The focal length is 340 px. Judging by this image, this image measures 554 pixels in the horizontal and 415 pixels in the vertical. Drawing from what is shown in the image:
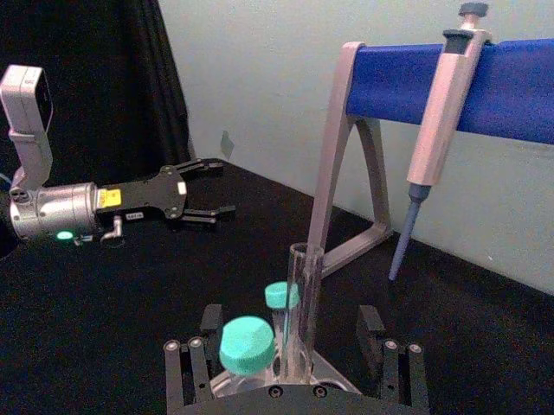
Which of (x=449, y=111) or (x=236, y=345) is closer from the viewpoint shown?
(x=236, y=345)

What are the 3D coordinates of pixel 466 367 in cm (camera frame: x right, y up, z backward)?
(17.5, -14.6, -31.0)

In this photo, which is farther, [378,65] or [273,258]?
[273,258]

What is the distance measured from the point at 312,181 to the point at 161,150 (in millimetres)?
543

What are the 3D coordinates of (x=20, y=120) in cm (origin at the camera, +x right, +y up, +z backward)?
(-20.3, 6.9, -26.8)

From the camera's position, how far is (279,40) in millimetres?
584

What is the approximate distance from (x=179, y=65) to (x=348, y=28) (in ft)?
1.867

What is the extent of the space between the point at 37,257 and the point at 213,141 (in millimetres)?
497

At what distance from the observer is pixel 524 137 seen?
24.4 cm

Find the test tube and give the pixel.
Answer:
(300, 321)

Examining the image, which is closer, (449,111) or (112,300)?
(449,111)

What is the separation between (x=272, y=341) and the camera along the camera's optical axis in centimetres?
20.6

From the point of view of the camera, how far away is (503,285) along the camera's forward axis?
1.297 feet

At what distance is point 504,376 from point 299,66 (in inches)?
19.65

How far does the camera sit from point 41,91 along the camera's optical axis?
0.277 m

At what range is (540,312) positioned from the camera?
1.169ft

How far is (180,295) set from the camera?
0.425 meters

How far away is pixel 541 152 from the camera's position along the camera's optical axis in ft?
1.133
